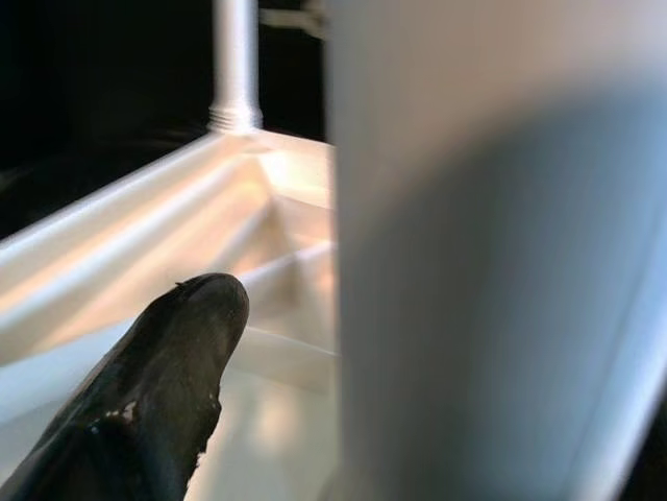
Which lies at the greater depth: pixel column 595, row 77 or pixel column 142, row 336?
pixel column 595, row 77
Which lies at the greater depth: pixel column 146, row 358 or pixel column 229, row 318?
pixel column 229, row 318
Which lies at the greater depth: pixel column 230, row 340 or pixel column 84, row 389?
pixel column 230, row 340
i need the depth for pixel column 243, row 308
98 mm
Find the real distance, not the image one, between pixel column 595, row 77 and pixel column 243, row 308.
94 mm
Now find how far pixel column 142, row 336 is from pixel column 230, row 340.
24 mm
